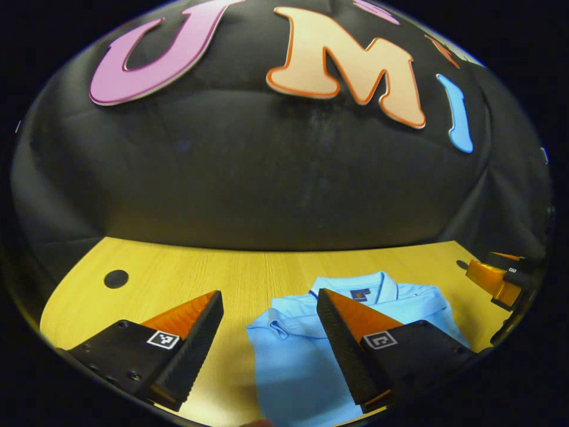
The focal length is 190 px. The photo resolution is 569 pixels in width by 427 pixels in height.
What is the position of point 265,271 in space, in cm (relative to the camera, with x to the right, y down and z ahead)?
(-3.0, 11.0, 30.2)

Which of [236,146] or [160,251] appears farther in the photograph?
[160,251]

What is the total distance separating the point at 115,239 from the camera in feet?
0.969

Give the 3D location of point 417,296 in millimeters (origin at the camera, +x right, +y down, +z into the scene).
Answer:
(232, 159, 235)

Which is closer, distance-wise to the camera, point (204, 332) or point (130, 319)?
point (204, 332)

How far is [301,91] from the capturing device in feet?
0.714

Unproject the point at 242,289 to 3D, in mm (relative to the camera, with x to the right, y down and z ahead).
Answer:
(-62, 128, 256)

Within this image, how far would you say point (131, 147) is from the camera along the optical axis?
206 mm

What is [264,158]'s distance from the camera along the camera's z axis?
26.4cm

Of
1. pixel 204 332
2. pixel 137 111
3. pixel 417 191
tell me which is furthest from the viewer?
pixel 417 191

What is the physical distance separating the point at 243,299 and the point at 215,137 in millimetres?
263

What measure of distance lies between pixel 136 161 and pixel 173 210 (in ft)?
0.385

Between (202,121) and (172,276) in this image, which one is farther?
(172,276)

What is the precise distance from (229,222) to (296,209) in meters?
0.116

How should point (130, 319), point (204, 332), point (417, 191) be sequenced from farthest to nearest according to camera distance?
point (417, 191) → point (130, 319) → point (204, 332)

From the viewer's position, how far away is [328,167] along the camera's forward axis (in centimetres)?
28.7

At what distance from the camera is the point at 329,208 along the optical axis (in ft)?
1.072

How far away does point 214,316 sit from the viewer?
106 millimetres

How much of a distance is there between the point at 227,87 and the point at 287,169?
16.8 centimetres

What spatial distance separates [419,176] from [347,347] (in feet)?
1.290

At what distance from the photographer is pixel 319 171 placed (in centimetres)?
28.8

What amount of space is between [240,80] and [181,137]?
0.126 metres

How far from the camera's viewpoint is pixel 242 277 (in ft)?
0.922
